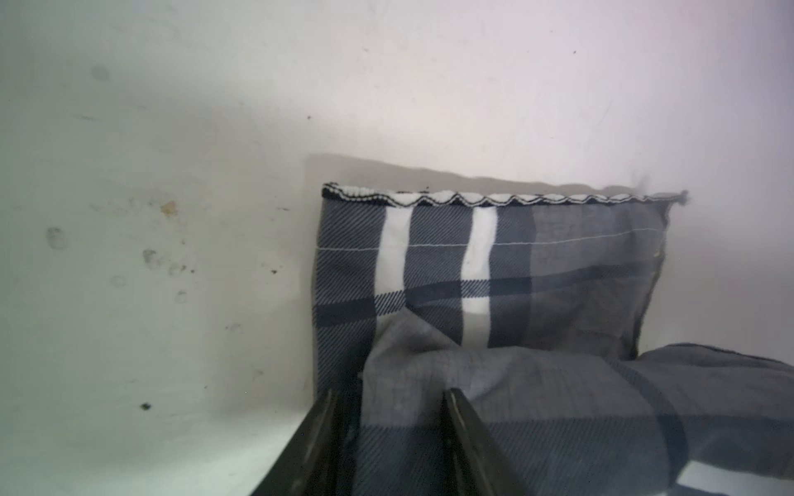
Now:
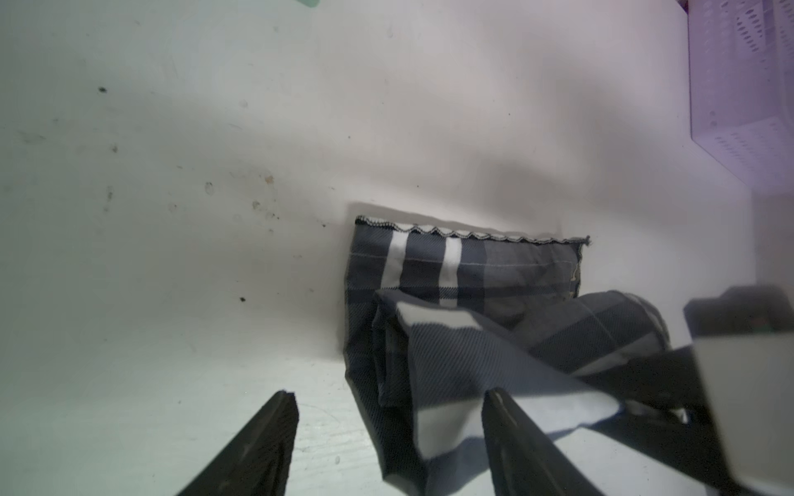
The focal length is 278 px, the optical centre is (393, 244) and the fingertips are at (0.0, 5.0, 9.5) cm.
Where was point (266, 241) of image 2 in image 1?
[175, 310]
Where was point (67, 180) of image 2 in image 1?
out of view
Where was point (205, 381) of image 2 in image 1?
out of view
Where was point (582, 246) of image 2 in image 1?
[673, 205]
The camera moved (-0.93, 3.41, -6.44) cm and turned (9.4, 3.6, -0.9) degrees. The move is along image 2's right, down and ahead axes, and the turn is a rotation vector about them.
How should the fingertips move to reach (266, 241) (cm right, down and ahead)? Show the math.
In image 1: (175, 310)
Lens distortion: small
Corrected for the turn = (175, 310) rotated by (-9.4, -3.6, 0.9) degrees = (130, 362)
Shift in x = 130 - 266 = -136 px
Pixels from centre = 130 - 393 = -263 px
Depth = (focal length * move right - pixels from centre * move ahead) / shift = (278 * (-0.93) - (-263) * (-6.44)) / (-136) = (-258.54 - 1693.72) / (-136) = -1952.26 / (-136) = 14.4 cm
Right of the camera = (x - centre x) * depth / focal length = (266 - 393) * 14.4 / 278 = -6.6 cm
Down from the camera = (y - centre y) * depth / focal length = (241 - 244) * 14.4 / 278 = -0.2 cm
Offset = (right, down, depth) - fingertips = (-6.6, -0.2, 14.4) - (0.0, 5.0, 9.5) = (-6.6, -5.2, 4.9) cm
Would the fingertips close on that exact spot? no
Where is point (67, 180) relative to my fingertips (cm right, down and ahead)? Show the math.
In image 1: out of view, so can't triangulate
Estimated depth: about 11.3 cm
Right of the camera = (x - centre x) * depth / focal length = (67 - 393) * 11.3 / 278 = -13.3 cm
Down from the camera = (y - centre y) * depth / focal length = (180 - 244) * 11.3 / 278 = -2.6 cm
Offset = (right, down, depth) - fingertips = (-13.3, -2.6, 11.3) - (0.0, 5.0, 9.5) = (-13.3, -7.6, 1.8) cm
Would the fingertips close on that exact spot? no
